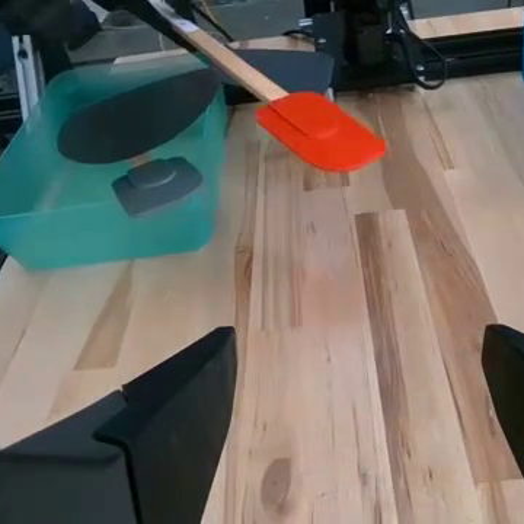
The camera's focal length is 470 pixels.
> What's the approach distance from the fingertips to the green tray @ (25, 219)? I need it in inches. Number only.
10
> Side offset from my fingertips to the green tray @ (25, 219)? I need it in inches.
9 left
